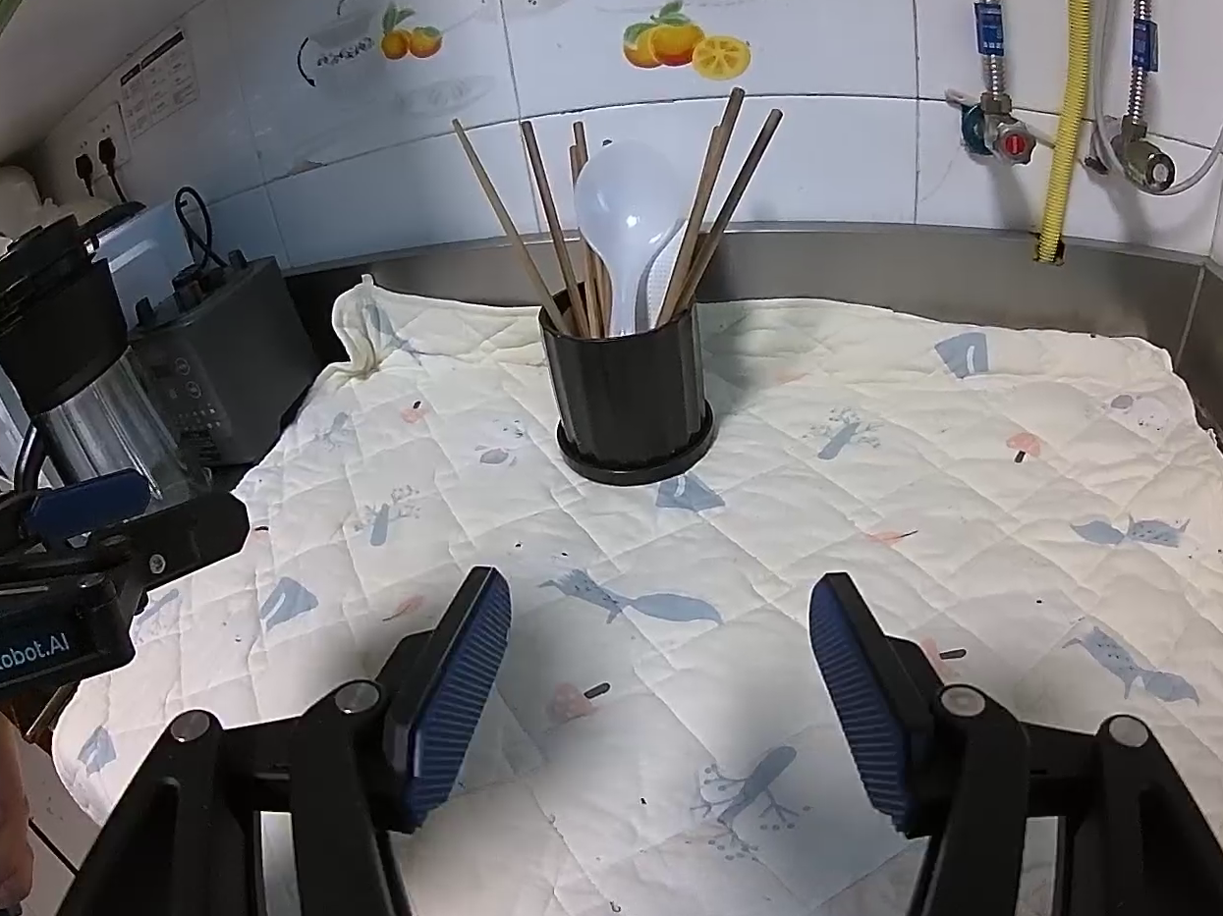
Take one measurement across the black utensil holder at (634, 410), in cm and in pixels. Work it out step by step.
True span ≈ 9.7 cm
Edges: (557, 403), (702, 380)
Span in pixels = √((702 − 557)² + (403 − 380)²) = 147 px
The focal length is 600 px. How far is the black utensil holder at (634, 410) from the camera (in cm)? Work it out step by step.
Distance from the camera = focal length × true span / span in pixels = 600 × 9.7 / 147 = 39.6 cm
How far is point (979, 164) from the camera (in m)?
0.413
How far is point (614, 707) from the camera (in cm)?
27.1
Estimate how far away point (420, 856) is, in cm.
20.6
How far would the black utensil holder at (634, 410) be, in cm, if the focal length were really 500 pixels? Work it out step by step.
Distance from the camera = focal length × true span / span in pixels = 500 × 9.7 / 147 = 33.0 cm
